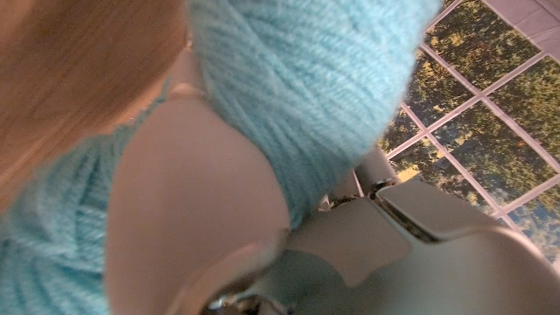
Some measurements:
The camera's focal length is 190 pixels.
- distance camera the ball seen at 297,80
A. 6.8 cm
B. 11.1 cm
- A. 6.8 cm
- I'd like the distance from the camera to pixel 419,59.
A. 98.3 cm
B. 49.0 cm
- B. 49.0 cm
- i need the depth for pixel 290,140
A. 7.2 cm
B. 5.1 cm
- A. 7.2 cm
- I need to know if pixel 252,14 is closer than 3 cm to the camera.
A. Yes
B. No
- B. No
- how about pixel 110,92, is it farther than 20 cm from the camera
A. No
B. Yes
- B. Yes
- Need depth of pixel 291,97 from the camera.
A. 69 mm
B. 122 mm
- A. 69 mm
